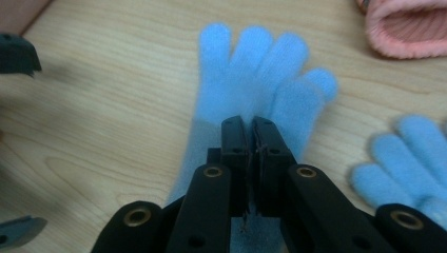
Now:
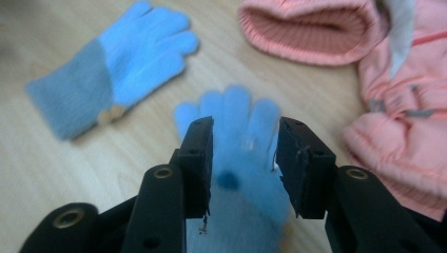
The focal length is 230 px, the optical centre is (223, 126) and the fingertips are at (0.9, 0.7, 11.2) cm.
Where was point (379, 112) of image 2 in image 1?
out of view
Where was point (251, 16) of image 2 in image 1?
[385, 22]
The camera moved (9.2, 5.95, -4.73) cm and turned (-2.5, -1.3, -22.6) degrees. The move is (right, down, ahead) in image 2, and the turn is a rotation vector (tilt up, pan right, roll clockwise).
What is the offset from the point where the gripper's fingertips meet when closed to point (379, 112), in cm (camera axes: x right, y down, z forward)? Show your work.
In image 1: out of view, so can't triangulate
Estimated depth ≈ 14.1 cm
Right of the camera = (x - centre x) × depth / focal length = (379 - 223) × 14.1 / 230 = 9.6 cm
Down from the camera = (y - centre y) × depth / focal length = (112 - 126) × 14.1 / 230 = -0.9 cm
Offset = (right, down, depth) - fingertips = (9.6, -0.9, 14.1) - (0.9, 0.7, 11.2) = (8.7, -1.6, 2.9) cm
Between the fingers? no
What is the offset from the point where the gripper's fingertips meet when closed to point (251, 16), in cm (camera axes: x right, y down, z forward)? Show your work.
In image 1: (385, 22)
Lens distortion: small
With the camera's turn undone = (385, 22) rotated by (2.5, 1.3, 22.6) degrees = (426, 82)
Disparity in x = 426 - 251 = 175 px
Pixels from centre = 426 - 223 = 203 px
Depth = (focal length × move right - pixels from centre × move ahead) / disparity = (230 × 9.2 - 203 × (-4.73)) / 175 = (2116 - (-960.19)) / 175 = 3076.19 / 175 = 17.6 cm
Right of the camera = (x - centre x) × depth / focal length = (251 - 223) × 17.6 / 230 = 2.1 cm
Down from the camera = (y - centre y) × depth / focal length = (16 - 126) × 17.6 / 230 = -8.4 cm
Offset = (right, down, depth) - fingertips = (2.1, -8.4, 17.6) - (0.9, 0.7, 11.2) = (1.2, -9.1, 6.4) cm
Between the fingers? no
